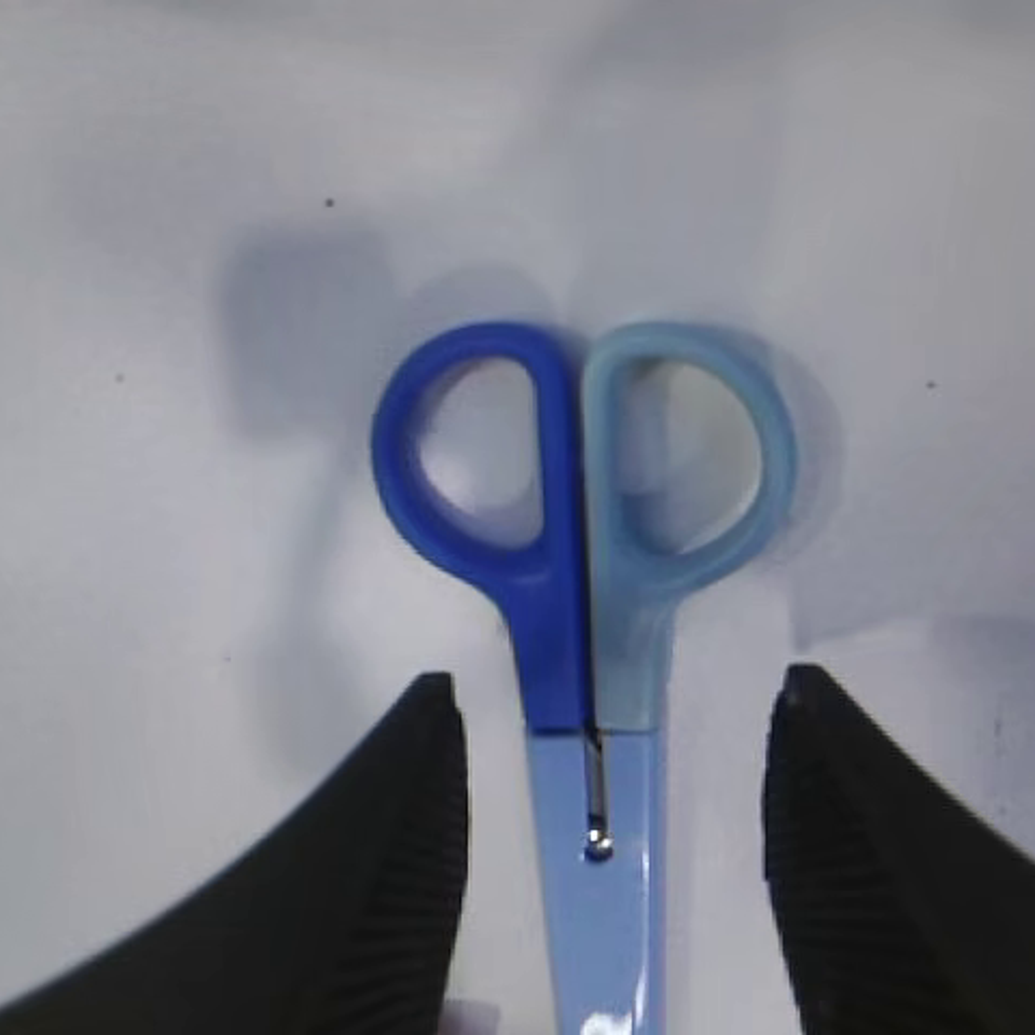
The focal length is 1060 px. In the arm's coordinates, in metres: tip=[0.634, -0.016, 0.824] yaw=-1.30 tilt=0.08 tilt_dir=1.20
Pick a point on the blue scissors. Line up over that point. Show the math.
Blue scissors: at (583, 540)
Going straight down, the gripper lands at: (615, 624)
Error right in the image ≈ -0.005 m
Error up in the image ≈ 0.010 m
Image right, in the arm's axes = (cos(yaw), sin(yaw)) = (cos(-1.30), sin(-1.30)) = (0.267, -0.964)
Image up, in the arm's axes = (-sin(yaw), cos(yaw)) = (0.964, 0.267)
Move = error right × image right + error up × image up = -0.005 × (0.267, -0.964) + 0.010 × (0.964, 0.267) = (0.008, 0.007) m
Goal = tip + move = (0.634, -0.016) + (0.008, 0.007) = (0.642, -0.009) m
Distance to move = √(0.008² + 0.007²) = 0.011 m
Lined up before the move (within 0.02 m)? 0.011 < 0.02, so yes
